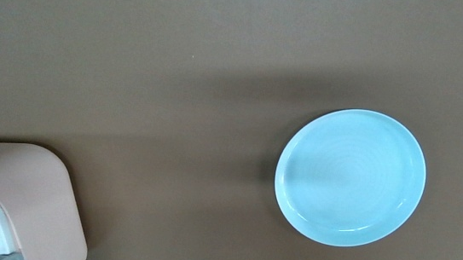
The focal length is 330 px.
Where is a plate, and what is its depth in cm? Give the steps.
Position in the image: (351, 171)
Endpoints: (275, 177), (425, 177)
Size in the image = 425 - 275 = 150 px
Actual size ≈ 18.2 cm
Depth = focal length × actual size / size in the image = 330 × 18.2 / 150 = 40.0 cm
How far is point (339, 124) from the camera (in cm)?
38.9
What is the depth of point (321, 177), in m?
0.417
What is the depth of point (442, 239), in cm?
45.2
